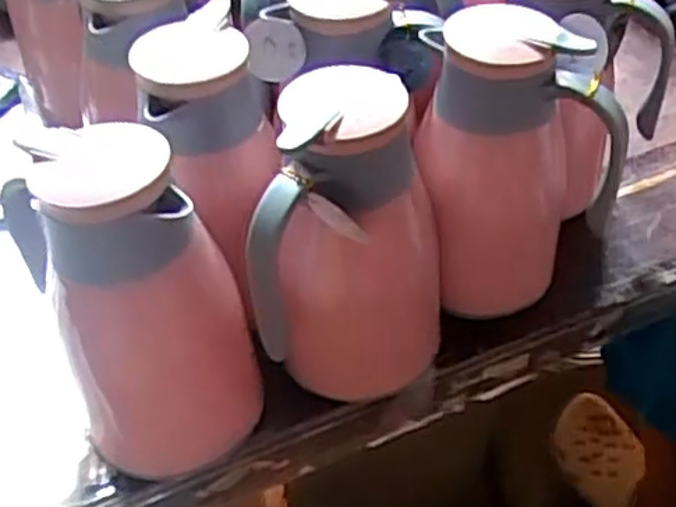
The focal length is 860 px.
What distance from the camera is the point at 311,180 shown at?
0.575 meters

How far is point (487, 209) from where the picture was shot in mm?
738

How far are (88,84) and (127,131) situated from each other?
299mm

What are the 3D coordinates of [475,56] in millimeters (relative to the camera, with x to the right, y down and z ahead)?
(101, -145, 628)

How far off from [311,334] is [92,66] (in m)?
0.337

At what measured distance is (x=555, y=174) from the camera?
0.725 m

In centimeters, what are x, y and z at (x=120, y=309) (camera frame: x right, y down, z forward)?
(-14.5, 3.8, 57.5)

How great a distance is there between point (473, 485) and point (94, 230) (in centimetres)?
96.4

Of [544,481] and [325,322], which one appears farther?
[544,481]

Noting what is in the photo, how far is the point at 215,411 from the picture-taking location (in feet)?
2.104

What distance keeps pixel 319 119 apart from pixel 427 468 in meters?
0.902

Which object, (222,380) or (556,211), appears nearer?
(222,380)

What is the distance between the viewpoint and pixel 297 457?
27.72 inches

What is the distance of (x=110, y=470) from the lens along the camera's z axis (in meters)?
0.665

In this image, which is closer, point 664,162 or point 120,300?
point 120,300

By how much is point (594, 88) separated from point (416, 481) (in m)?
0.843

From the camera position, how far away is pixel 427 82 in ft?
2.420

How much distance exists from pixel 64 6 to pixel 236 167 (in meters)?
0.309

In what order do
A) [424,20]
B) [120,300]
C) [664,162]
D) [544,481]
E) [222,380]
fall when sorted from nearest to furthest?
1. [120,300]
2. [222,380]
3. [424,20]
4. [664,162]
5. [544,481]

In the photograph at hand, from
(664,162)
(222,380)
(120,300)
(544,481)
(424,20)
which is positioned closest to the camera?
(120,300)

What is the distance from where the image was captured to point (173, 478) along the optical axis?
0.660 meters

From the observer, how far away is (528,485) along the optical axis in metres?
1.330

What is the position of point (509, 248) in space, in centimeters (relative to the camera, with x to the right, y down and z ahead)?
(15.6, -0.4, 78.0)
